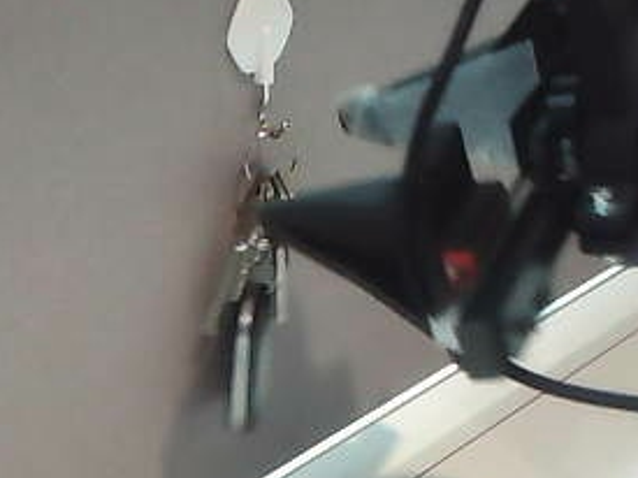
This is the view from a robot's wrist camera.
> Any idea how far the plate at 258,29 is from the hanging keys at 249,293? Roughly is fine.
Approximately 0.11m.
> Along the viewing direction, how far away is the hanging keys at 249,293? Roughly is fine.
Approximately 0.44m.
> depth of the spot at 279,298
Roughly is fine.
Approximately 0.46m.
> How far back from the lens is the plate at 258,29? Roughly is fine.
Approximately 0.39m.
